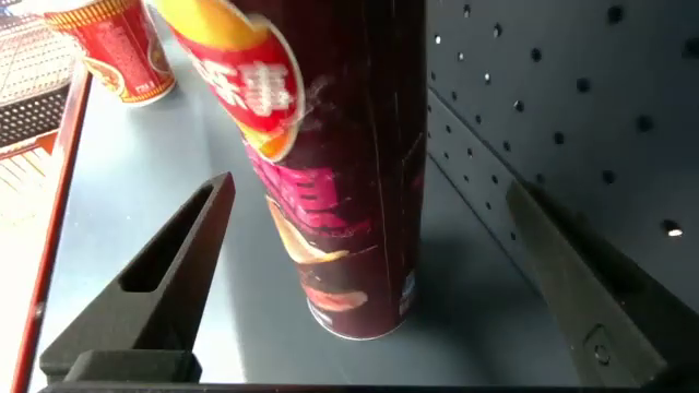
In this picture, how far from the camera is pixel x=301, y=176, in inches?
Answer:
I'd estimate 3.8 in.
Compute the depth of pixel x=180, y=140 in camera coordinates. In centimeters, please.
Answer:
33.6 cm, roughly.
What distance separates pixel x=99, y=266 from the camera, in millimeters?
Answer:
Somewhere near 255 mm.
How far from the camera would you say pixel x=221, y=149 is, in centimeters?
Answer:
It's about 32.3 cm away.
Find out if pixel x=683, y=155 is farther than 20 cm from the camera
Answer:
No
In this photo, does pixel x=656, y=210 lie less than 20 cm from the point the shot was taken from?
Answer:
Yes
